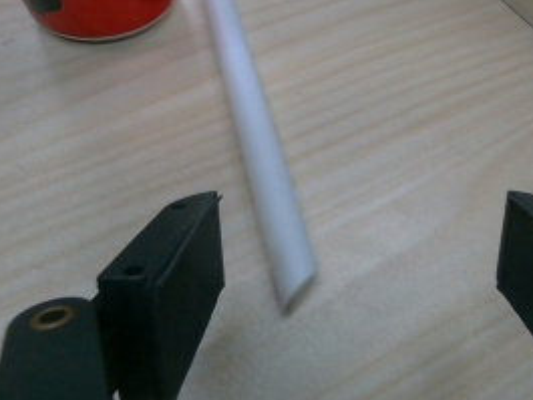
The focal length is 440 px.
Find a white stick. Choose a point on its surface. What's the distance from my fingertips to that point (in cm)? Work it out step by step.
Where the fingertips would meet: at (369, 216), depth ≈ 11.2 cm
White stick: at (284, 228), depth ≈ 12.9 cm
Ahead = object depth − fingertip depth = 12.9 − 11.2 = 1.7 cm
Right of the fingertips ≈ -2.3 cm
Down from the fingertips ≈ 0.5 cm
Distance = √(ahead² + right² + down²) = √(1.7² + (-2.3)² + 0.5²) = 2.9 cm
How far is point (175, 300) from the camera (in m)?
0.072
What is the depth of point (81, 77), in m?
0.157
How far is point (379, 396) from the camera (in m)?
0.112
